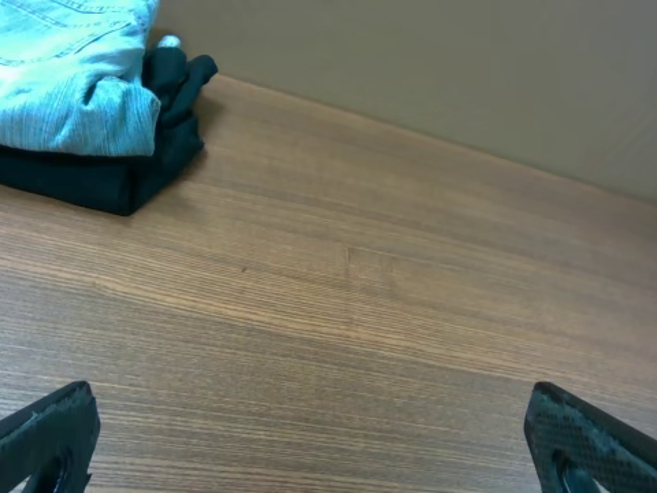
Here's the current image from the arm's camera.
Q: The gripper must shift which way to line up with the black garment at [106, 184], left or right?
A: left
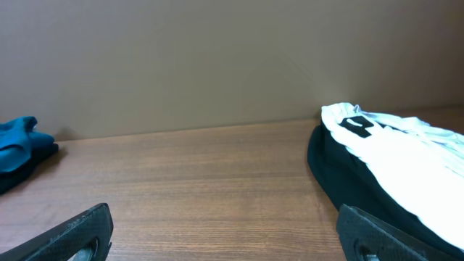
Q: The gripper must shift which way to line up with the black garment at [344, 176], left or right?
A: right
